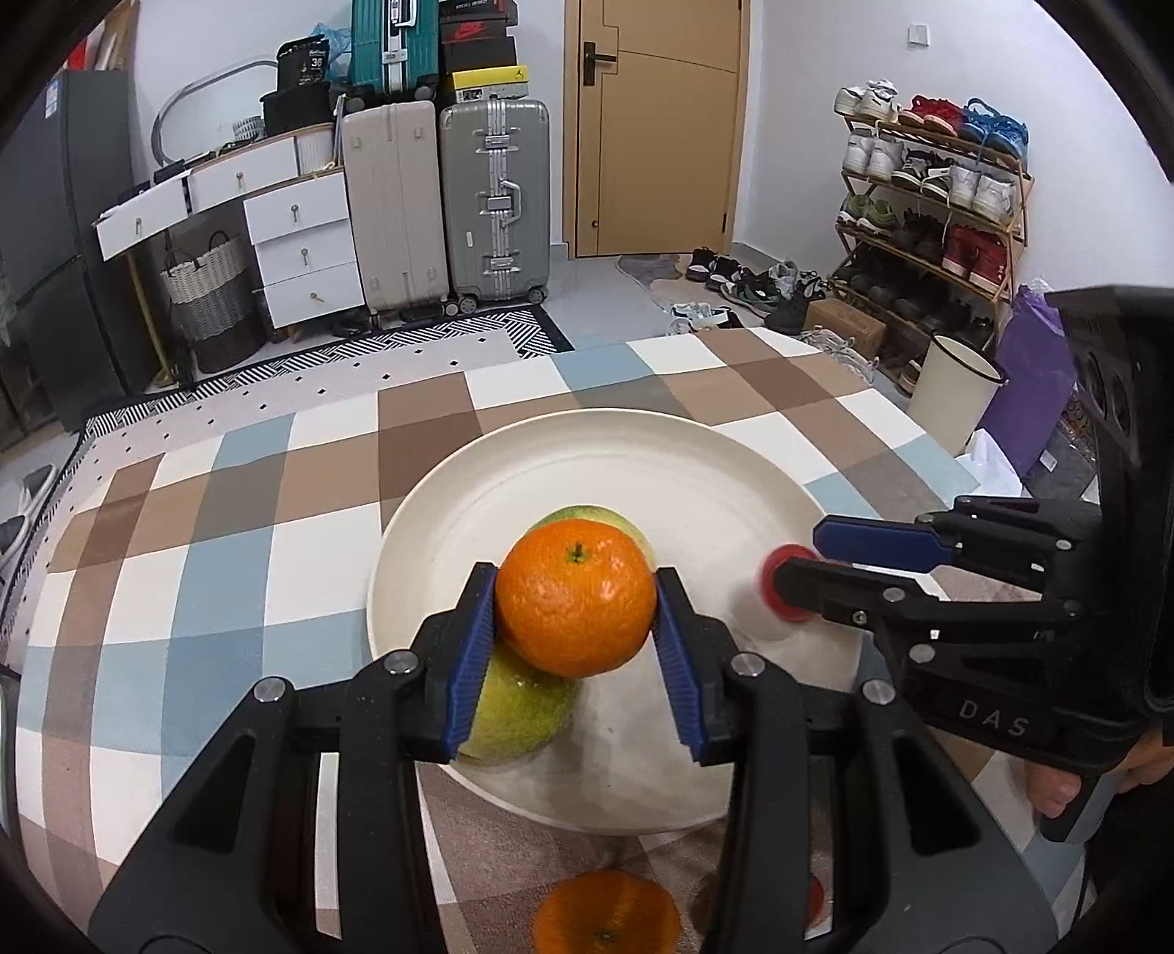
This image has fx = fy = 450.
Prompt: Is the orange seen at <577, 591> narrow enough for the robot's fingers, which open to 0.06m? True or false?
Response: true

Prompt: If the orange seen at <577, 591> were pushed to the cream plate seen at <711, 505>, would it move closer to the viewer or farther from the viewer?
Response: farther

